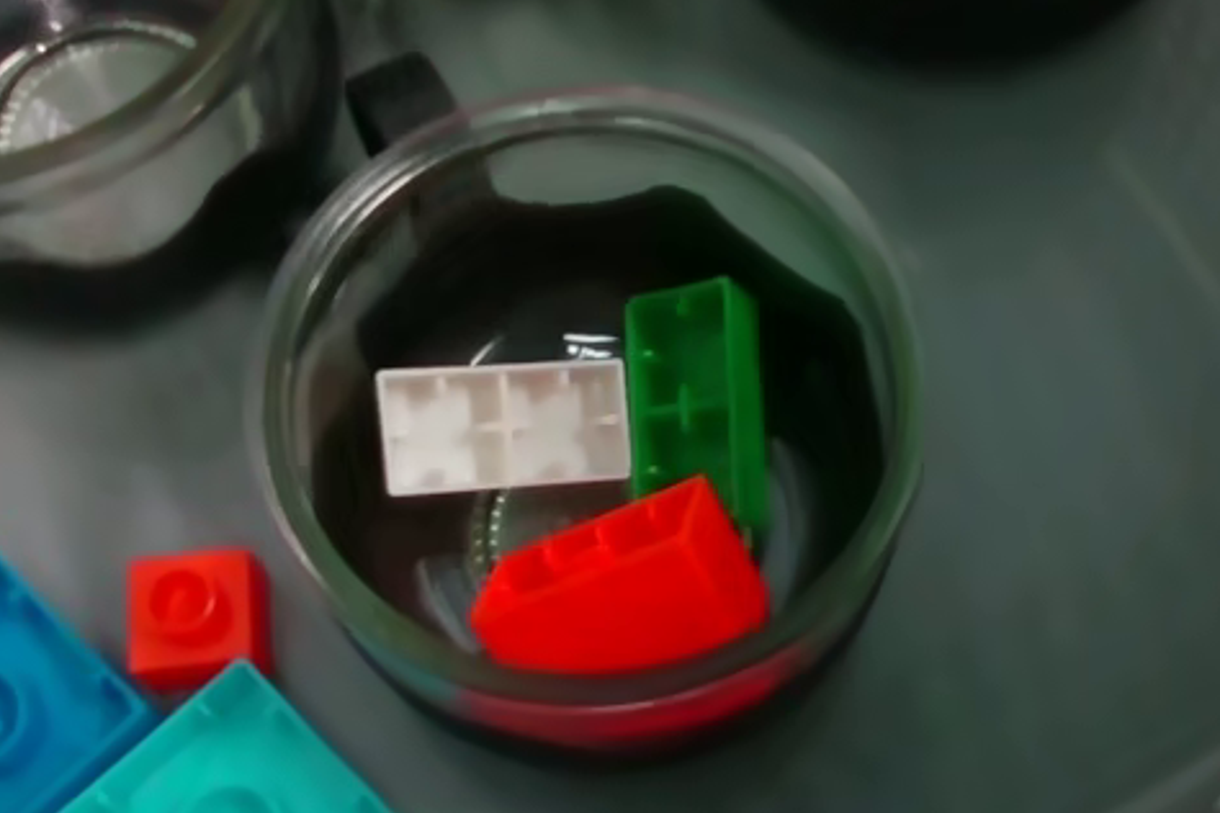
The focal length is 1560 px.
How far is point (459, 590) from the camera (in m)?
0.208
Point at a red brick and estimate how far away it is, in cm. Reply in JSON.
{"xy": [196, 618], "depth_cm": 20.2}
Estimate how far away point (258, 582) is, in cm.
20.8
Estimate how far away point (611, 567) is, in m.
0.190
